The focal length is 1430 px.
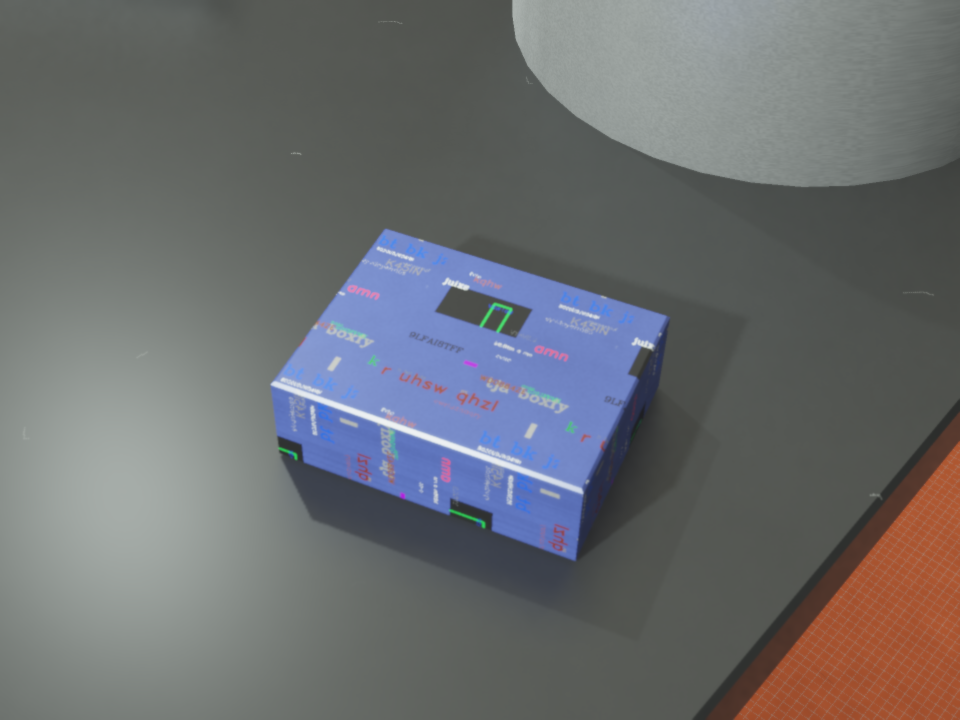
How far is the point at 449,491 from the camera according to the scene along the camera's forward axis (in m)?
0.369

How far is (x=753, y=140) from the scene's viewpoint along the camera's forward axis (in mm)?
463

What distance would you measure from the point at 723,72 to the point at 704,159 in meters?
0.035

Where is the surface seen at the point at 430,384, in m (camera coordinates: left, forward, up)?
(0.013, 0.370, -0.006)

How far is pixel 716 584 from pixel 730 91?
6.60 inches

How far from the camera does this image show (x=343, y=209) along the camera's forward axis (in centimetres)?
46.1

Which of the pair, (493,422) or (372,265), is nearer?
(493,422)

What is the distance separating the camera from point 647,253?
0.450 m

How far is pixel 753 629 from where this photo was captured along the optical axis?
0.355 m

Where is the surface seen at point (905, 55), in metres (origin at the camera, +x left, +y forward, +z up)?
(-0.130, 0.438, 0.093)

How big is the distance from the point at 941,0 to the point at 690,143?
9.0cm

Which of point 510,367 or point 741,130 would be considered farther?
point 741,130

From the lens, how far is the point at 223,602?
0.358 m

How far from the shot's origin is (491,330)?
384 millimetres

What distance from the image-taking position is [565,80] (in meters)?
0.494

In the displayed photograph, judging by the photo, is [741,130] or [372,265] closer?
[372,265]

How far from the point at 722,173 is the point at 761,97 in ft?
0.112
